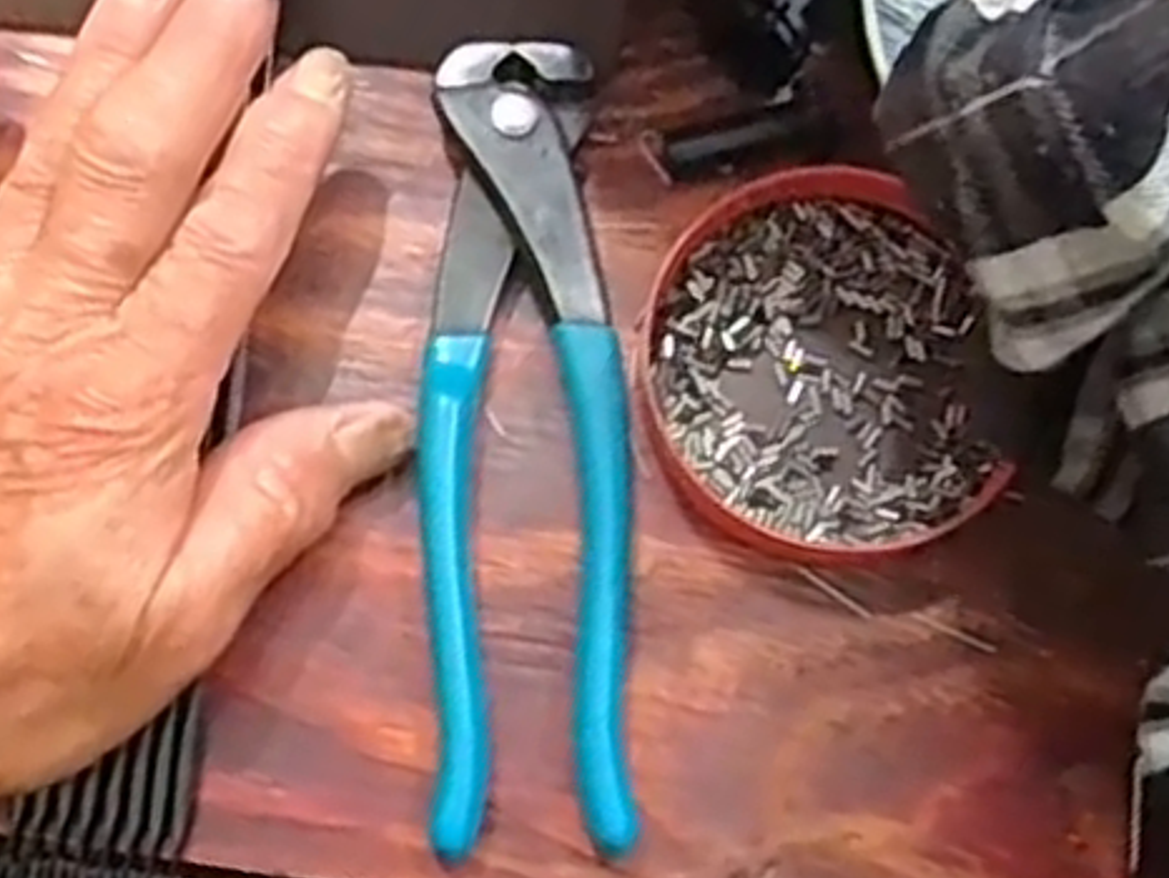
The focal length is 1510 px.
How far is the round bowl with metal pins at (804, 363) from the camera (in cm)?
31.1
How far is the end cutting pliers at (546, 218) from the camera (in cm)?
30.4
